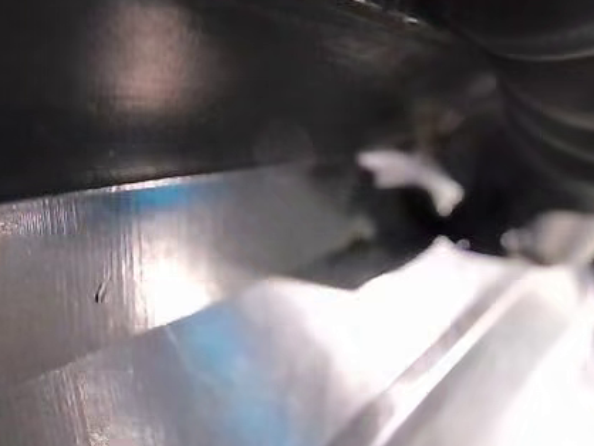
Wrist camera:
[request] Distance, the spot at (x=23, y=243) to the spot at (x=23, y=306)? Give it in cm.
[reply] approx 0.8 cm
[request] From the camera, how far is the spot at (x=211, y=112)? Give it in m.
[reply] The camera is 0.064 m from the spot at (x=211, y=112).
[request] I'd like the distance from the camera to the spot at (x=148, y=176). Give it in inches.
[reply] It's about 2.7 in away.
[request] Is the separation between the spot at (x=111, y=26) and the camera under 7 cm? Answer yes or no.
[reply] yes
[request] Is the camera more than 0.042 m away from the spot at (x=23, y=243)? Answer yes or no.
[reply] yes
